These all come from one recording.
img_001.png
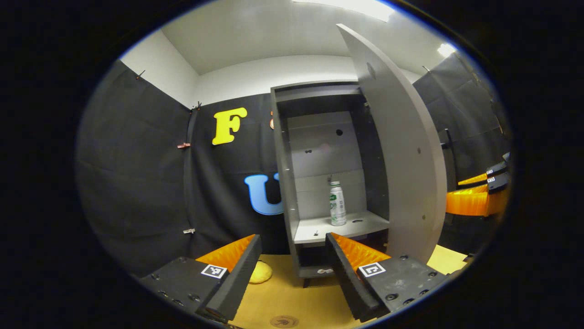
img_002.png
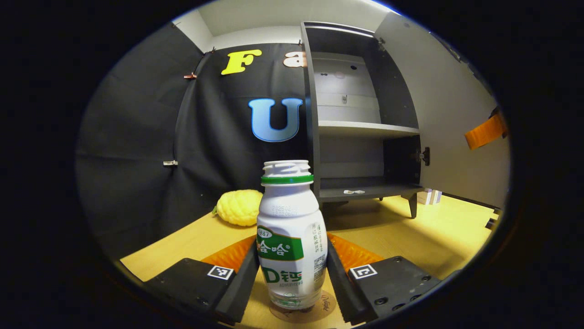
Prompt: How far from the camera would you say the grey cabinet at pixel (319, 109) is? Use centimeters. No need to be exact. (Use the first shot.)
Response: 68 cm

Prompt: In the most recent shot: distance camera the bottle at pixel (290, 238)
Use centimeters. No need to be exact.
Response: 8 cm

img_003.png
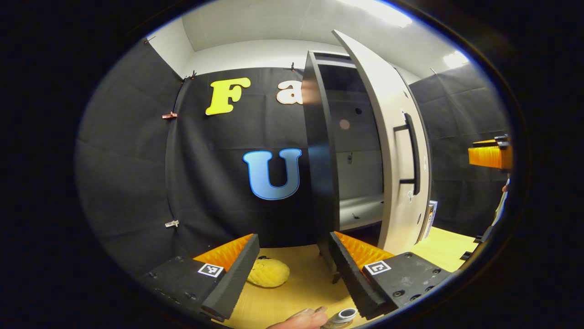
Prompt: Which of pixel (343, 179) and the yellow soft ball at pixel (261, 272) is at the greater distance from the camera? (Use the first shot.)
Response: Pixel (343, 179)

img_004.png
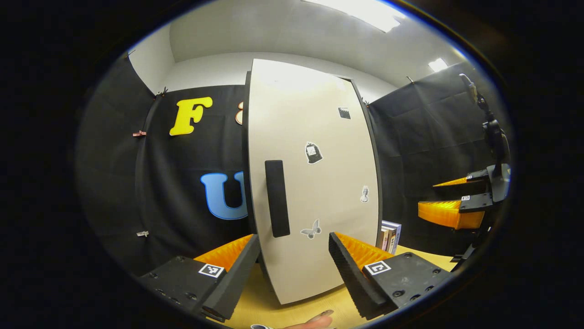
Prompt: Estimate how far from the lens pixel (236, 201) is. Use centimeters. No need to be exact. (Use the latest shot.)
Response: 75 cm

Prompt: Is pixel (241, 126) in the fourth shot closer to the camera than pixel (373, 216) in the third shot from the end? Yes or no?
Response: No

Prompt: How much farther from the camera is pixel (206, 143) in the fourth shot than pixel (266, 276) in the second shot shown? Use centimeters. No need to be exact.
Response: 68 cm

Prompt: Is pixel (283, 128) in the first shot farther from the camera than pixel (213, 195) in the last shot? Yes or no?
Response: No

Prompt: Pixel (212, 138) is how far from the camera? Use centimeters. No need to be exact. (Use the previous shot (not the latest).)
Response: 75 cm

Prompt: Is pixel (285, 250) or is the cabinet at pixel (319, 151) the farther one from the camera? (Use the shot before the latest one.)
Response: Pixel (285, 250)

